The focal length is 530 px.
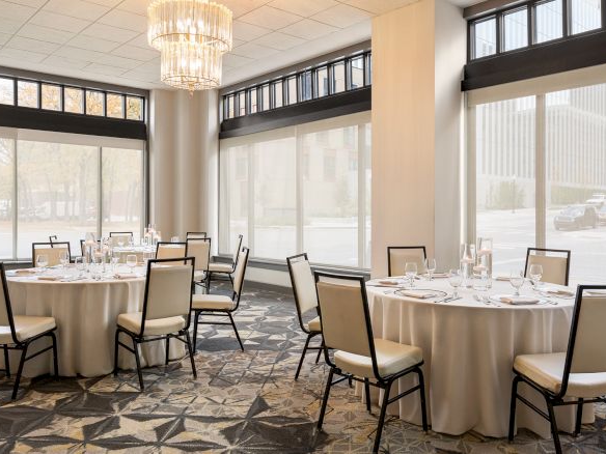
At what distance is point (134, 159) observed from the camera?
11.3 metres

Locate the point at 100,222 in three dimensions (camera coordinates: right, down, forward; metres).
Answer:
(-4.18, -0.10, 10.90)

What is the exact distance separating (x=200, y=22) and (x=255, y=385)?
3.58 meters

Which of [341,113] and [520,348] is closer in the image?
[520,348]

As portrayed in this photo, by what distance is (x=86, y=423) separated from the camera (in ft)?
11.9

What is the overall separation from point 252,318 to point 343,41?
446cm

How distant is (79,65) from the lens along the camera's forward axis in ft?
30.7

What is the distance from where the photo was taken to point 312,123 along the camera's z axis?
9116 mm

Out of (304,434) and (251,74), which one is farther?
(251,74)

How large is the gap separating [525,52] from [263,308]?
500cm

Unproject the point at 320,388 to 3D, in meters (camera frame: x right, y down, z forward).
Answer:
(0.14, 1.32, 4.30)

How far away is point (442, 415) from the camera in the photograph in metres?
3.38

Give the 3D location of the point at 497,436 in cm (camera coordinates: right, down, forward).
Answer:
(122, 132, 329)

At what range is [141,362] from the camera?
4867 mm

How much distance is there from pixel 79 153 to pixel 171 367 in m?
7.17

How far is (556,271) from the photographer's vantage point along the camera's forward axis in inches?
191

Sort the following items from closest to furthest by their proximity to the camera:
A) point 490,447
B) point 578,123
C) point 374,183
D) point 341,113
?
point 490,447, point 578,123, point 374,183, point 341,113

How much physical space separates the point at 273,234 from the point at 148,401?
6.20m

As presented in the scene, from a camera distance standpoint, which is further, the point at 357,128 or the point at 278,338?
the point at 357,128

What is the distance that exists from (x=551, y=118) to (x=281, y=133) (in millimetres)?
4936

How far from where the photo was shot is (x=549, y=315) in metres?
3.37

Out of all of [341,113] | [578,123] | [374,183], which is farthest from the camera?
[341,113]

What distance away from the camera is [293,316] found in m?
7.39
